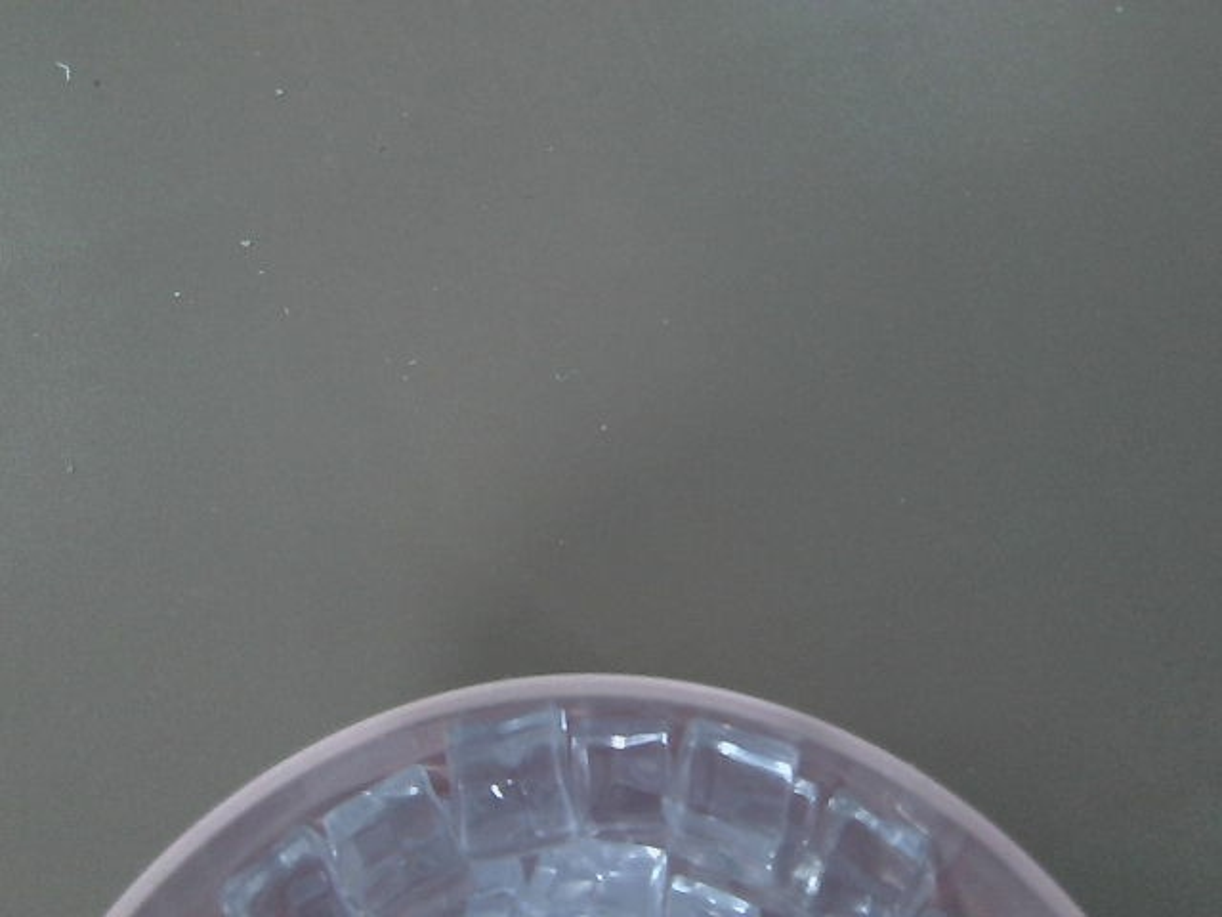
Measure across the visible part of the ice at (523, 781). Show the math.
Real size ≈ 2.2 cm
Edge pixels: (455, 791), (565, 776)
Apparent size = √((565 - 455)² + (791 - 776)²) = 111 px
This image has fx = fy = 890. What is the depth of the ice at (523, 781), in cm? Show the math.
Distance = focal length · real size / apparent size = 890 · 2.2 / 111 = 17.6 cm
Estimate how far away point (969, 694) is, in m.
0.236
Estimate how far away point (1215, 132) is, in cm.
26.1
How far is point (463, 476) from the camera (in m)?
0.250
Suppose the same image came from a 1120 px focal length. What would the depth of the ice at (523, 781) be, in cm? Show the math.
Distance = focal length · real size / apparent size = 1120 · 2.2 / 111 = 22.2 cm
